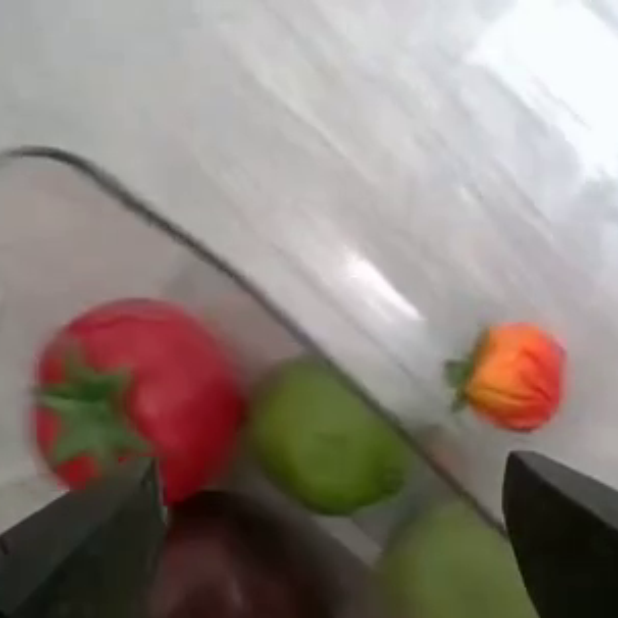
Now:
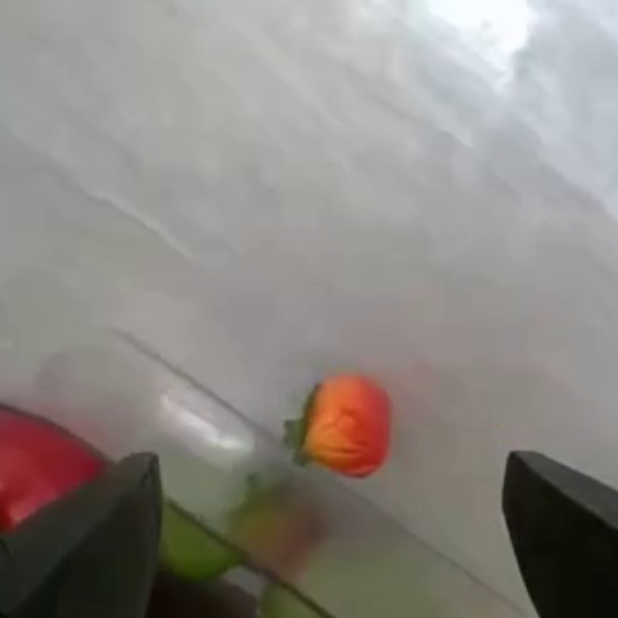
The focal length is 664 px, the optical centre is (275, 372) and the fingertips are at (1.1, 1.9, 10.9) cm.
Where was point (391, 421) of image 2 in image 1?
[565, 377]
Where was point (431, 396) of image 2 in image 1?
[608, 365]
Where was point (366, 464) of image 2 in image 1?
[535, 415]
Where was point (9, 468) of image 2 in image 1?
[145, 353]
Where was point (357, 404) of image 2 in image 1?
[538, 349]
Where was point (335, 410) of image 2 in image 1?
[515, 349]
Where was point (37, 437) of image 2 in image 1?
[178, 328]
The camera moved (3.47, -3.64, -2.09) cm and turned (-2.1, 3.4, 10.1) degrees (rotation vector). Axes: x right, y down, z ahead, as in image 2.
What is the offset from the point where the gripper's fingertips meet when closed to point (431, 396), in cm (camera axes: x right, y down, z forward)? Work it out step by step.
In image 1: (608, 365)
Lens distortion: small
Without the rotation = (608, 365) rotated by (2.1, -3.4, -10.1) degrees = (553, 288)
Shift in x = 553 − 431 = 122 px
Pixels from centre = 553 − 275 = 278 px
Depth = (focal length × move right − pixels from centre × move ahead) ÷ shift = (664 × 3.47 − 278 × (-2.09)) ÷ 122 = (2304.08 − (-581.02)) ÷ 122 = 2885.1 ÷ 122 = 23.6 cm
Right of the camera = (x − centre x) × depth ÷ focal length = (431 − 275) × 23.6 ÷ 664 = 5.5 cm
Down from the camera = (y − centre y) × depth ÷ focal length = (396 − 372) × 23.6 ÷ 664 = 0.9 cm
Offset = (right, down, depth) − fingertips = (5.5, 0.9, 23.6) − (1.1, 1.9, 10.9) = (4.4, -1.0, 12.7) cm
Between the fingers? no
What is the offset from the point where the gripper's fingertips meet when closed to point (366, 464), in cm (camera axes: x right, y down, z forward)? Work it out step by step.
In image 1: (535, 415)
Lens distortion: small
Without the rotation = (535, 415) rotated by (2.1, -3.4, -10.1) degrees = (492, 348)
Shift in x = 492 − 366 = 126 px
Pixels from centre = 492 − 275 = 217 px
Depth = (focal length × move right − pixels from centre × move ahead) ÷ shift = (664 × 3.47 − 217 × (-2.09)) ÷ 126 = (2304.08 − (-453.53)) ÷ 126 = 2757.61 ÷ 126 = 21.9 cm
Right of the camera = (x − centre x) × depth ÷ focal length = (366 − 275) × 21.9 ÷ 664 = 3.0 cm
Down from the camera = (y − centre y) × depth ÷ focal length = (464 − 372) × 21.9 ÷ 664 = 3.0 cm
Offset = (right, down, depth) − fingertips = (3.0, 3.0, 21.9) − (1.1, 1.9, 10.9) = (1.9, 1.1, 11.0) cm
Between the fingers? no
